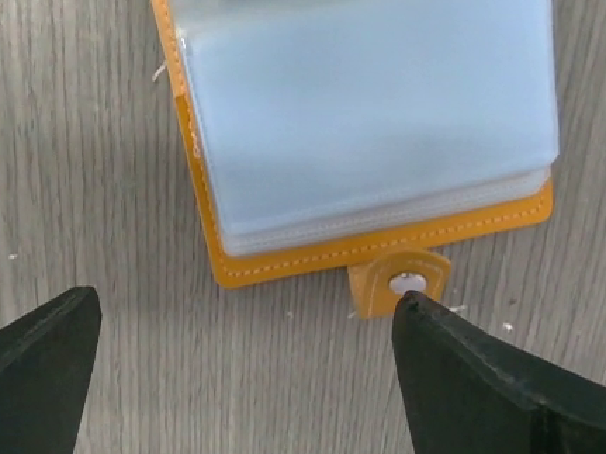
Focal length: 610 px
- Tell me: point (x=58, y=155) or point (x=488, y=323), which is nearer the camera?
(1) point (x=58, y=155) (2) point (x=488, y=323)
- (1) point (x=58, y=155)
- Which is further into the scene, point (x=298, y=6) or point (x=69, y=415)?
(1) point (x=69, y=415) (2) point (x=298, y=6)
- (2) point (x=298, y=6)
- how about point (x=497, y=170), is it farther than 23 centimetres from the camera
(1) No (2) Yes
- (1) No
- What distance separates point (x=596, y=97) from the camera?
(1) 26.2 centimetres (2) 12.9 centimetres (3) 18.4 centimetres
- (3) 18.4 centimetres
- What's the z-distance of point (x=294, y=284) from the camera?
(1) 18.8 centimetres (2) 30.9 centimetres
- (1) 18.8 centimetres
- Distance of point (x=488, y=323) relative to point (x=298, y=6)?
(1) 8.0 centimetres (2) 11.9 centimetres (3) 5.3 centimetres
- (2) 11.9 centimetres
